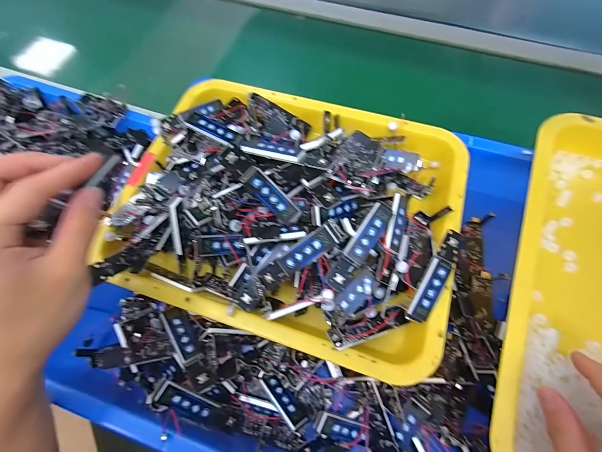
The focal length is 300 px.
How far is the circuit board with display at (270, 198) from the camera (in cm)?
24.4
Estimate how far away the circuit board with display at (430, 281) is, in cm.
24.5
